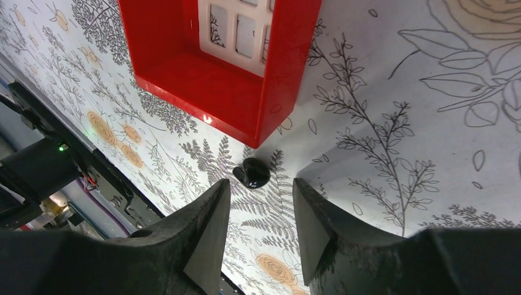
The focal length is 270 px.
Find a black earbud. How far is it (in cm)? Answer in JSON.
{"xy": [252, 172], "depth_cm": 15.3}
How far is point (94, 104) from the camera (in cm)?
23.9
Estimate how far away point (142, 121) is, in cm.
20.8
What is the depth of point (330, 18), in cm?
9.1
